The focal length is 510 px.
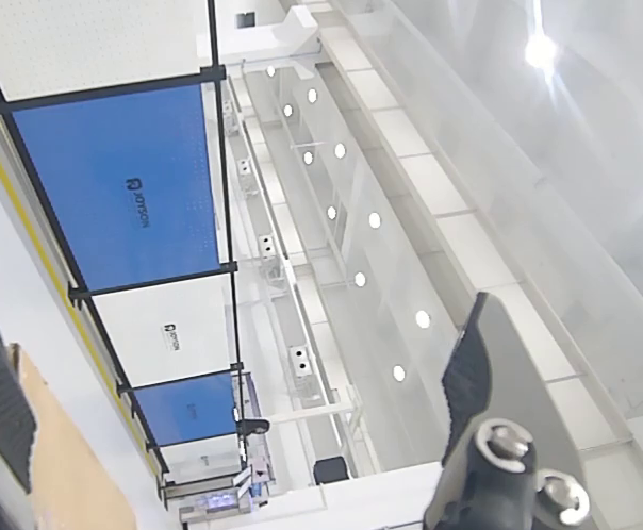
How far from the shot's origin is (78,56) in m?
2.090

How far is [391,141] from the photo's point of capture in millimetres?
6204

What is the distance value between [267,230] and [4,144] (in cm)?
472.3

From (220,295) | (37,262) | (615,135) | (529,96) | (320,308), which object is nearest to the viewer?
(37,262)

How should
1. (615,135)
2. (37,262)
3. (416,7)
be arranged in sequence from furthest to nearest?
(416,7), (615,135), (37,262)

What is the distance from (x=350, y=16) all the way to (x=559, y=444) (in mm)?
7279

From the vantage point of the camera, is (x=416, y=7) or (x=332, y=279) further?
(x=332, y=279)

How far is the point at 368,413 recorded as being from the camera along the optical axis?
667.6 centimetres

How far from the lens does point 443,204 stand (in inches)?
232.50

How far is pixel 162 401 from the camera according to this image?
173.00 inches

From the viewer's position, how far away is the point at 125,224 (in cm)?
287.2

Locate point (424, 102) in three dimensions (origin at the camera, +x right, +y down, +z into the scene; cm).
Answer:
(114.5, -184.3, 609.8)

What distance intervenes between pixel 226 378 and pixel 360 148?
3653 millimetres

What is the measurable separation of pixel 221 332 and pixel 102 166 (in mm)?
1805

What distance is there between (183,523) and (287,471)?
4.533 feet

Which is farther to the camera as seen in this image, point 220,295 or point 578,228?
point 578,228

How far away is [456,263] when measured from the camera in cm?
562.6

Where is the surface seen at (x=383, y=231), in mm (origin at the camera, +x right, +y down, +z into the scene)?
(768, -422, 6681)

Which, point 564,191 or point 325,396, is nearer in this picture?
point 564,191

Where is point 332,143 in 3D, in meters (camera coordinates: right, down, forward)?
(0.150, -1.669, 7.144)

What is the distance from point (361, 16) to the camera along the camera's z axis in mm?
6492

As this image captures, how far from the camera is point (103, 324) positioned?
3.466 meters

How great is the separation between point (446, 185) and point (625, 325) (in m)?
2.288
